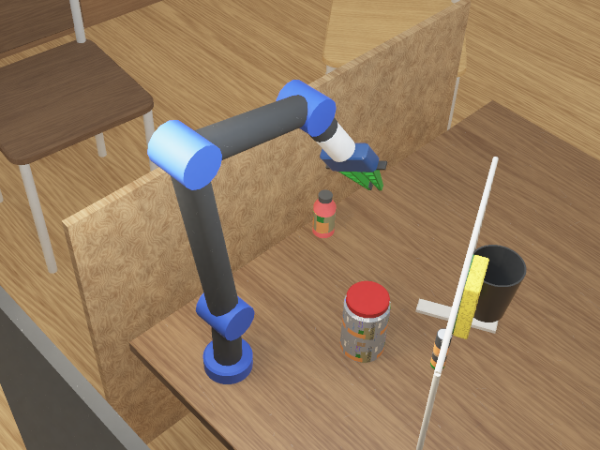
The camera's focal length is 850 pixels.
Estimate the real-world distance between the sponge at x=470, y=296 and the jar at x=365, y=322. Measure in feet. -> 1.0 feet
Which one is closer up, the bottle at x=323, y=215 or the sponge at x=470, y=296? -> The sponge
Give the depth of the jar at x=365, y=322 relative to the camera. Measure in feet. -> 5.0 feet
